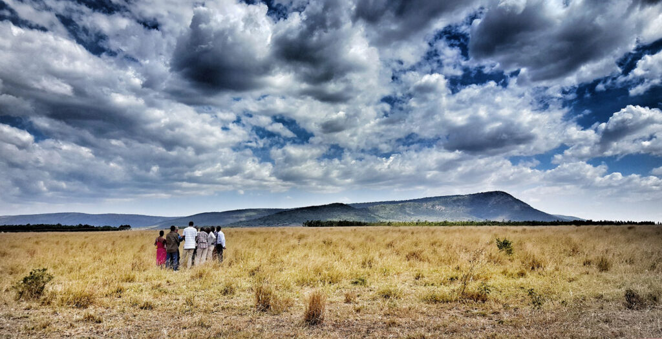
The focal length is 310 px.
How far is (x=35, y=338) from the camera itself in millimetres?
6168

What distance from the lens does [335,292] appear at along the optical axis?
965cm

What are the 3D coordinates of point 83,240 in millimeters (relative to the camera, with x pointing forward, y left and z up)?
(29844, 23682, -6842)

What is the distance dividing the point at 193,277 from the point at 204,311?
4.65m

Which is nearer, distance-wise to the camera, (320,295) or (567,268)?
(320,295)

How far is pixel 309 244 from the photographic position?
2308cm

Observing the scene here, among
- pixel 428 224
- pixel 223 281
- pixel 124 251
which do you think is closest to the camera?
pixel 223 281

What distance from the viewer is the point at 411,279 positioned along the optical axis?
11.4 metres

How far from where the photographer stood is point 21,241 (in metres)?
29.2

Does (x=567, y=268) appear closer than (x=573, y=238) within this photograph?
Yes

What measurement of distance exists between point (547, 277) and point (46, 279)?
54.7ft

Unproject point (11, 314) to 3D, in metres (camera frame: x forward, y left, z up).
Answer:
(7.73, 7.92, -3.59)

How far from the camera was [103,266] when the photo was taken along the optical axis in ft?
46.3

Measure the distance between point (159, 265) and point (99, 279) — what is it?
373 cm

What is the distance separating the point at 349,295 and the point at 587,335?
17.2 ft

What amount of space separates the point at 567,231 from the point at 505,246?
27282 mm

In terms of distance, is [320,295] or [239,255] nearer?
[320,295]

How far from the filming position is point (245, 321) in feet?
22.9

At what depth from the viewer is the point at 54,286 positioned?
10523mm

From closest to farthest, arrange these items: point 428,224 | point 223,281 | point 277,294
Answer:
point 277,294
point 223,281
point 428,224

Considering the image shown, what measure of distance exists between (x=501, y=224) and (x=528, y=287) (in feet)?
255

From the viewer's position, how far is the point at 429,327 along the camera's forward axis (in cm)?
633

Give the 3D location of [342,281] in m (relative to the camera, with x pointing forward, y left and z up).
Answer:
(11.17, -0.43, -4.02)
